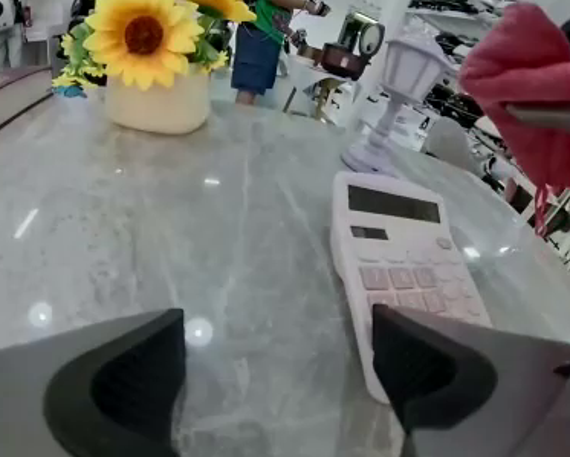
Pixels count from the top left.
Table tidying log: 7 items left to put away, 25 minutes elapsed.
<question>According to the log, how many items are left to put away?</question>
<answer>There are 7 items left to put away.</answer>
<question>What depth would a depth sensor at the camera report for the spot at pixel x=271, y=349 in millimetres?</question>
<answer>108 millimeters</answer>
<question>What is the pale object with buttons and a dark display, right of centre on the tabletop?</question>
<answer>A calculator</answer>
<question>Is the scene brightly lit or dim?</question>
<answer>Bright</answer>
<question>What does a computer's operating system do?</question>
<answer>It manages the computer's hardware and lets other programs run on it.</answer>
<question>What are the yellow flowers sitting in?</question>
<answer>A whitish pot</answer>
